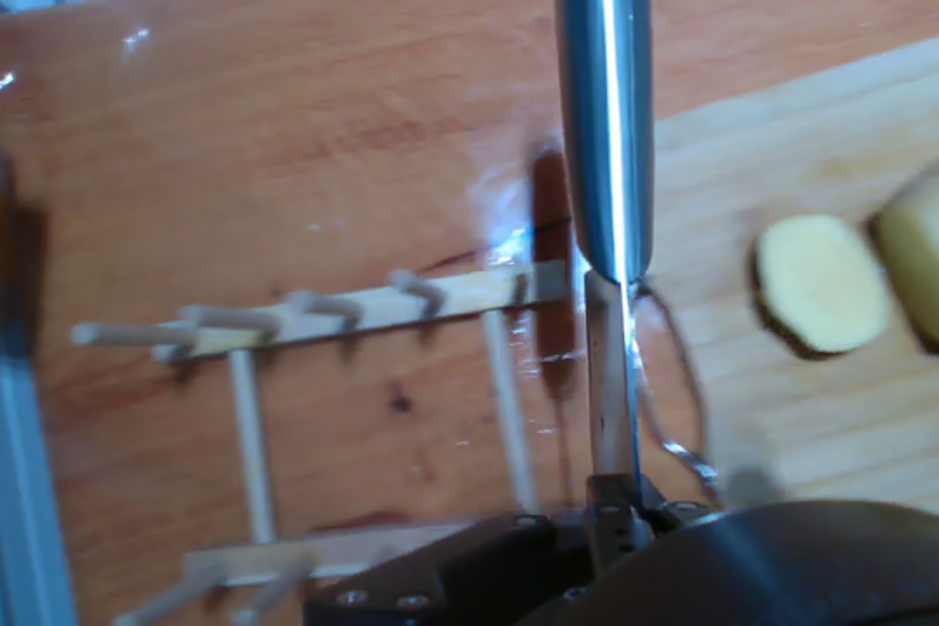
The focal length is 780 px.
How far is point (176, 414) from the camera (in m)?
0.416
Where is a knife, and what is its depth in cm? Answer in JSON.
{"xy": [609, 157], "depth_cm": 18.5}
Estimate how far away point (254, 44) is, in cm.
42.4
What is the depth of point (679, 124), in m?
0.387
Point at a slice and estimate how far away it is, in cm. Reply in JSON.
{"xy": [819, 284], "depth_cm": 35.9}
